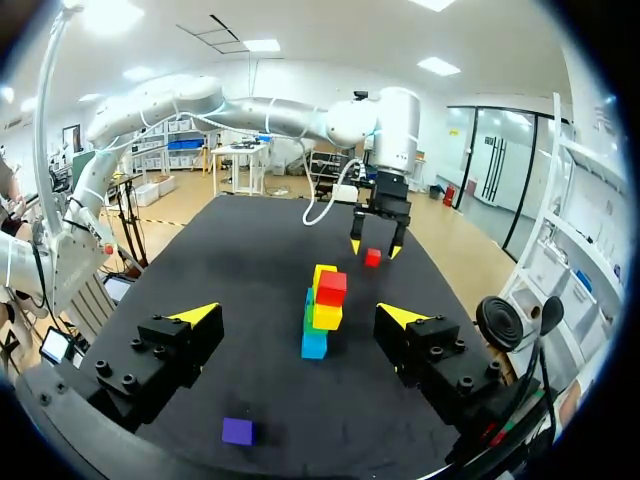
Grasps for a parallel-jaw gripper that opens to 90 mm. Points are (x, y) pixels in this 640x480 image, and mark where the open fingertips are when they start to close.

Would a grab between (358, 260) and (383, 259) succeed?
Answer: Yes

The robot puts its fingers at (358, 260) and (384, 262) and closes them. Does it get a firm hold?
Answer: Yes

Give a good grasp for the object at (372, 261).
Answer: [[357, 257], [385, 263]]

